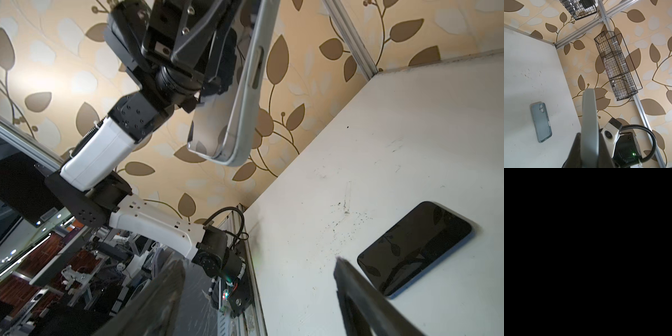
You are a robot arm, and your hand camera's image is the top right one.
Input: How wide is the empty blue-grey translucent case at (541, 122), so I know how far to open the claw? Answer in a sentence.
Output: The physical width of the empty blue-grey translucent case at (541, 122) comes out to 2.8 in.
